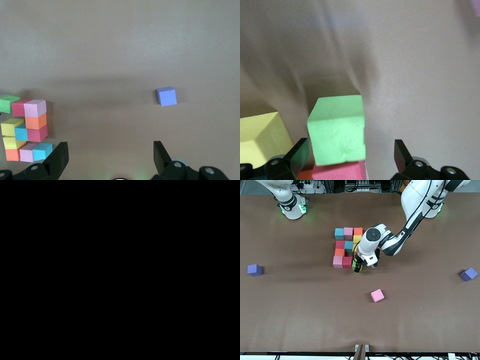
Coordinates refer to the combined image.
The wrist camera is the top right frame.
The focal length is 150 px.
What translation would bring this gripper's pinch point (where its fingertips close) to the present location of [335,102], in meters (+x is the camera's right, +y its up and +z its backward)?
(-0.021, 0.049, -0.014)

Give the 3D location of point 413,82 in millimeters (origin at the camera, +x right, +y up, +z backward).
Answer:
(74, 13, -203)

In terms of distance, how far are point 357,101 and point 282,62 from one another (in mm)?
104

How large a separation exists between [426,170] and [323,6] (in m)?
0.182

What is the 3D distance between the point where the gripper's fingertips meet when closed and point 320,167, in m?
0.045

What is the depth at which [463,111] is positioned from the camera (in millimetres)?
229

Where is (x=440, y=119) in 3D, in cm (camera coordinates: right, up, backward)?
(12.7, -4.5, -23.1)

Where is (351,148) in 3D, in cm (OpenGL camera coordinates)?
(-1.0, -6.0, -15.2)

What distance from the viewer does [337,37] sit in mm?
172

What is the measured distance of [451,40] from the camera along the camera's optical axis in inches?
7.31

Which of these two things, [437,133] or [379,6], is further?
[437,133]

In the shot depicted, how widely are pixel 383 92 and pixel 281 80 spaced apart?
13.4 cm

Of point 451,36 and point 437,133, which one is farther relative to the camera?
point 437,133

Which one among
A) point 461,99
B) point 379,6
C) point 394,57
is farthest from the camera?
point 461,99

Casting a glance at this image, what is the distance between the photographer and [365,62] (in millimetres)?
186

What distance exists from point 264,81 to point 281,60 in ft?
0.119

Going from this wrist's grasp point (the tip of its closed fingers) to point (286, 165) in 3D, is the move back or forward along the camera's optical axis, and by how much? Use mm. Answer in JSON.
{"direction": "back", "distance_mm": 63}

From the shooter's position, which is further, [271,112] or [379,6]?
[271,112]

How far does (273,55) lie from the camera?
0.568 feet

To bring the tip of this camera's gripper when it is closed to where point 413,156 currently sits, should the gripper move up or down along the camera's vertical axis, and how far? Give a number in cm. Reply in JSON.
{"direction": "down", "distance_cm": 5.1}

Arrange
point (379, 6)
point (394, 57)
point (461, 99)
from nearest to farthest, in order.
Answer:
1. point (379, 6)
2. point (394, 57)
3. point (461, 99)

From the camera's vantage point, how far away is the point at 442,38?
18.4 cm

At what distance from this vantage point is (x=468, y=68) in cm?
20.2

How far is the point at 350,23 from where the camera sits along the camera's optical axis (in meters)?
0.168

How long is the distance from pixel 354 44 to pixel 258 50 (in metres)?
0.113

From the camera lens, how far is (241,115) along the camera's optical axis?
19.7 cm
